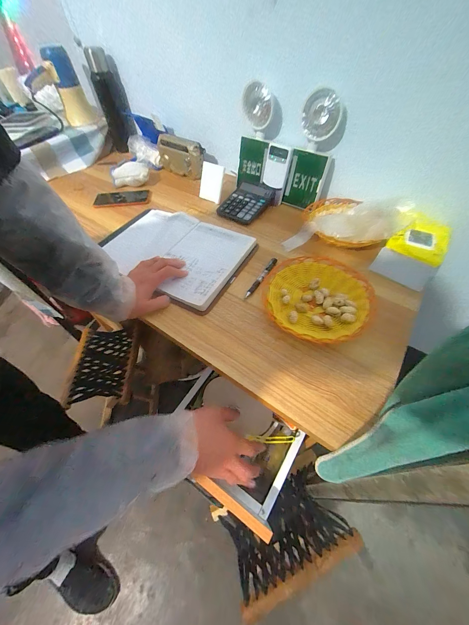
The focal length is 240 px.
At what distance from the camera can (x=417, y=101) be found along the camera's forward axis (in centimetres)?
45.9

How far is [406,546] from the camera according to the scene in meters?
0.801

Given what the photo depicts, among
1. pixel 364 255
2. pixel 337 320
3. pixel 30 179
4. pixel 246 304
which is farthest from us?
pixel 364 255

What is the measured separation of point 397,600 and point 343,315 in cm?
98.7

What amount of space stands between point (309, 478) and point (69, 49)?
1650mm

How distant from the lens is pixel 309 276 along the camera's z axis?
519 millimetres

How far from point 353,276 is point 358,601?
3.323ft

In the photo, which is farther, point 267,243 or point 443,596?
point 443,596

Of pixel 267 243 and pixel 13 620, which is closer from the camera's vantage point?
pixel 267 243

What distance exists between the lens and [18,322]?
1540 millimetres

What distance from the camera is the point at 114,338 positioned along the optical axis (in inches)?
37.81

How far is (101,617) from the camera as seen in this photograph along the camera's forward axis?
73.0 cm

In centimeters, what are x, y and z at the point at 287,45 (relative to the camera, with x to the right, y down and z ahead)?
(10.8, -54.2, 48.6)

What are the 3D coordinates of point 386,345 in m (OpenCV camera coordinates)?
(0.274, 0.060, 0.433)

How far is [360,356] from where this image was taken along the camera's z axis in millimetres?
419

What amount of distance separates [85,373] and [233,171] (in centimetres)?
88.6

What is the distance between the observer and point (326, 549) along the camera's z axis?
574mm

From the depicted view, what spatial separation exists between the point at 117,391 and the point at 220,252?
0.609 m

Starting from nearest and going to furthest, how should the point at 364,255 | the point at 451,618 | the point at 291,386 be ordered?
the point at 291,386 < the point at 364,255 < the point at 451,618

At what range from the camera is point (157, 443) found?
327 mm

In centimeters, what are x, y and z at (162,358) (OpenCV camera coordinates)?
(-28.8, 18.3, 95.4)

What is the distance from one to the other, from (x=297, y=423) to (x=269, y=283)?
0.877 feet
